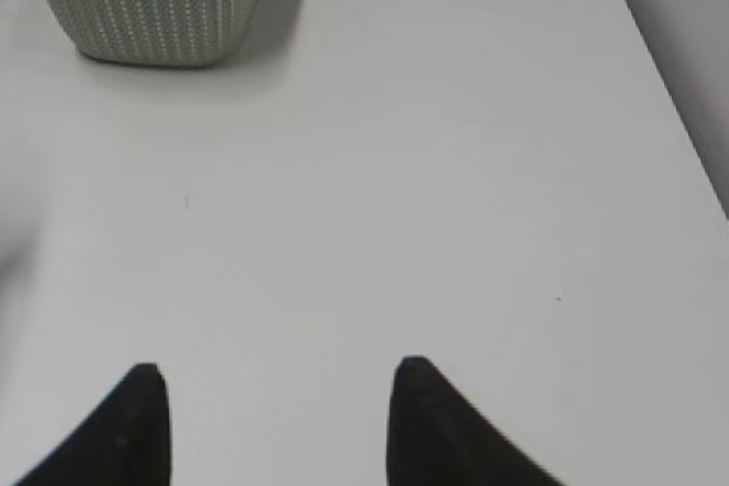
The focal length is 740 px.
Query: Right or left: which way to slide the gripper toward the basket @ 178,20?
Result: left
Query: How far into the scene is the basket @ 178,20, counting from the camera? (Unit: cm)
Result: roughly 48.5 cm
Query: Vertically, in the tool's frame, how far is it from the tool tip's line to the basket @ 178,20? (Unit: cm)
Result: up by 1.7 cm
